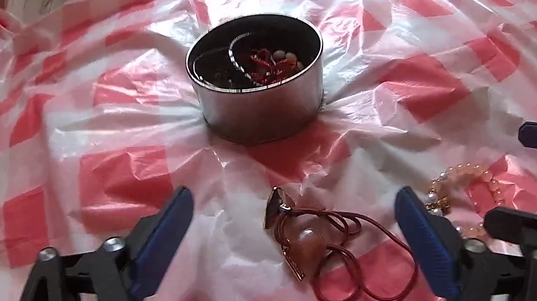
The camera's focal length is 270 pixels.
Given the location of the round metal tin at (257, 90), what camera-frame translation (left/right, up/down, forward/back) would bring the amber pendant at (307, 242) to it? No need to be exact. 3 cm left, 8 cm up, 3 cm forward.
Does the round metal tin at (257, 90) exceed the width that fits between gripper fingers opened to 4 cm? Yes.
